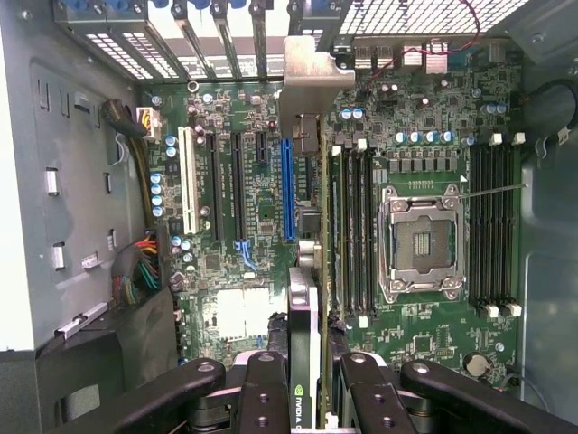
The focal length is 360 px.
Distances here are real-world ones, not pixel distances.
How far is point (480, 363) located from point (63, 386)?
326mm

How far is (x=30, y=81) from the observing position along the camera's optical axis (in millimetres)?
166

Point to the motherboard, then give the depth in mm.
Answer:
(235,181), 301 mm

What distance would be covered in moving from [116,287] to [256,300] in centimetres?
11.6

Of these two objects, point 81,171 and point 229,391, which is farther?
point 81,171

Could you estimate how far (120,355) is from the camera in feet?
0.634

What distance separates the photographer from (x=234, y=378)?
10.2cm

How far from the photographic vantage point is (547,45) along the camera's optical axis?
0.780ft

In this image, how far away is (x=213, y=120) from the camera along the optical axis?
0.971ft

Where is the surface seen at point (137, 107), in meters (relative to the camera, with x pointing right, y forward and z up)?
(-0.125, 0.293, 0.094)

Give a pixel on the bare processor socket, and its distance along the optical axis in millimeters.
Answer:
[420,240], 311 millimeters

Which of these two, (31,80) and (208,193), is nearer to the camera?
(31,80)

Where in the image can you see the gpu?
[305, 334]

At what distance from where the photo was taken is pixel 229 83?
0.969ft

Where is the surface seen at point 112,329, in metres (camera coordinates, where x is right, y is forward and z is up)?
(-0.096, 0.192, -0.059)

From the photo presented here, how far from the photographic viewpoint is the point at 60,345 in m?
0.172

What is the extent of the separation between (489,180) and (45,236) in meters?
0.326

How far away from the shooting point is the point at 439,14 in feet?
0.758

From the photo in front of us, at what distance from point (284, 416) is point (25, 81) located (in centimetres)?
18.3

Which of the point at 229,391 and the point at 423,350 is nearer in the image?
the point at 229,391
